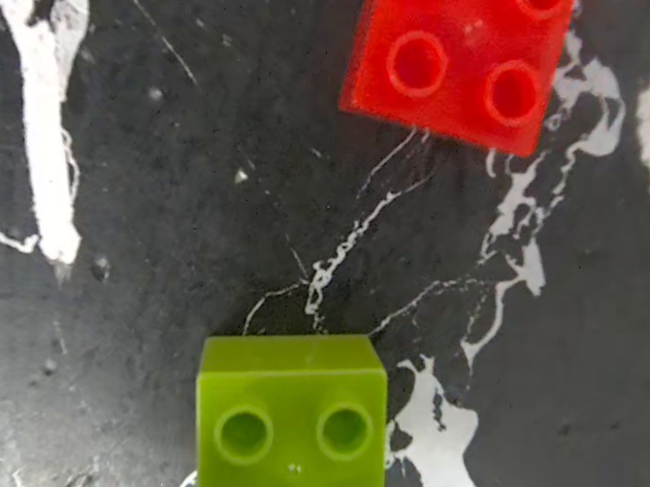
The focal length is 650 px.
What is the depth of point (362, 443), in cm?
10.6
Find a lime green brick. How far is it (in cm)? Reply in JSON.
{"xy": [293, 393], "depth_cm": 10.7}
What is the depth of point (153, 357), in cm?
12.5
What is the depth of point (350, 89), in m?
0.112
